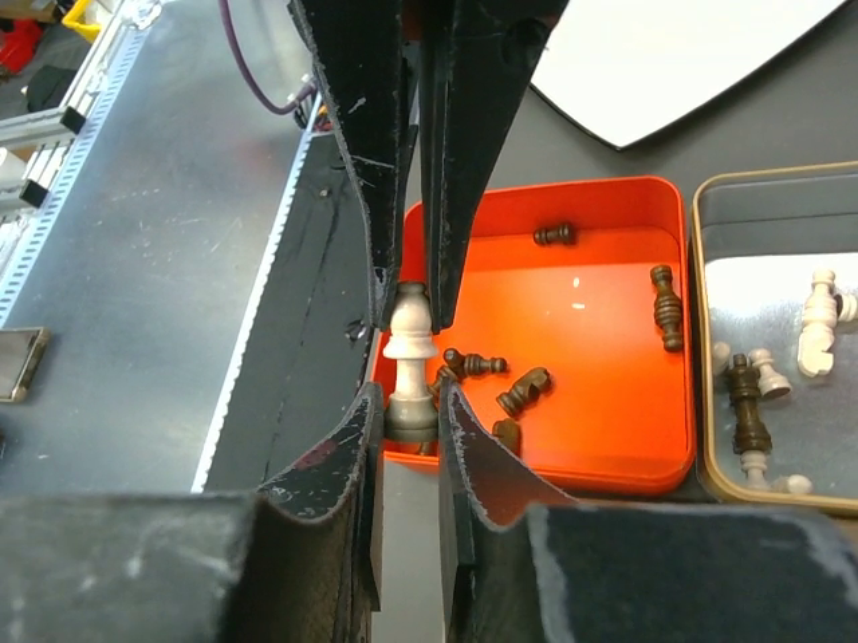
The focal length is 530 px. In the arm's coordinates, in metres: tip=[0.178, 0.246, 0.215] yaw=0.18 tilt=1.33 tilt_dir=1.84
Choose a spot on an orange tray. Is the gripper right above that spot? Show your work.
Orange tray: at (561, 308)
Spot straight below the gripper: (415, 397)
Offset right in the image ≈ 0.033 m
Offset up in the image ≈ 0.121 m
Image right, in the arm's axes = (cos(yaw), sin(yaw)) = (cos(0.18), sin(0.18)) = (0.984, 0.179)
Image up, in the arm's axes = (-sin(yaw), cos(yaw)) = (-0.179, 0.984)
Move = offset right × image right + offset up × image up = 0.033 × (0.984, 0.179) + 0.121 × (-0.179, 0.984) = (0.011, 0.125) m
Goal = tip + move = (0.178, 0.246) + (0.011, 0.125) = (0.189, 0.371) m
Distance to move = √(0.011² + 0.125²) = 0.125 m
Lined up (within 0.02 m)? 0.125 ≥ 0.02, so no
